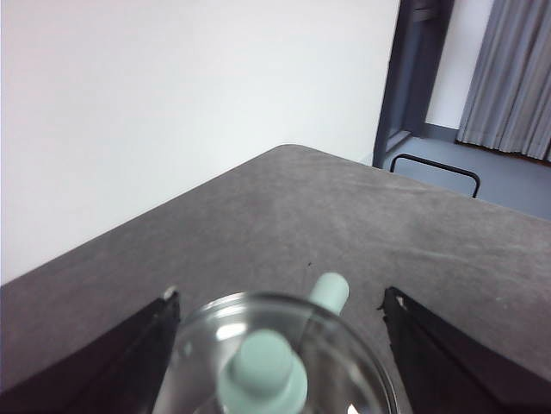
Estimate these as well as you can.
fingertip distance (the lid knob seen at x=263, y=373): 93 mm
